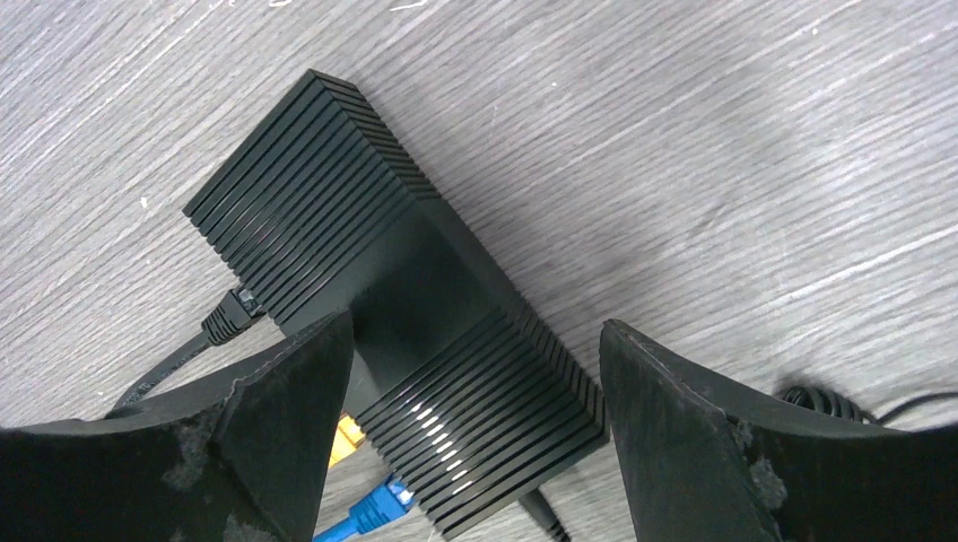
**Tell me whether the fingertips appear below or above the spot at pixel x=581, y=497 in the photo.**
Above.

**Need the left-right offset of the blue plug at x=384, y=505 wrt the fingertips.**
Left by 0.032m.

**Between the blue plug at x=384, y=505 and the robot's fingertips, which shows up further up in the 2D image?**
The robot's fingertips.

